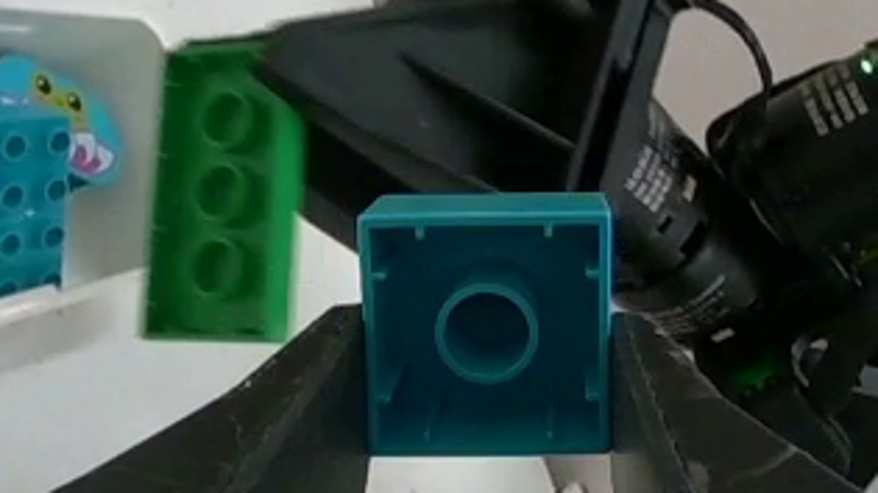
Guess how far the green brick at x=229, y=140 is from the lens. Use meters. Return JSON. Answer: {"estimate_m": 0.228}
How long is the green brick at x=229, y=140 in reality (meters)? Return JSON. Answer: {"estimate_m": 0.063}
Does the green brick at x=229, y=140 have a width larger than 0.05 metres? Return JSON. Answer: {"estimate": false}
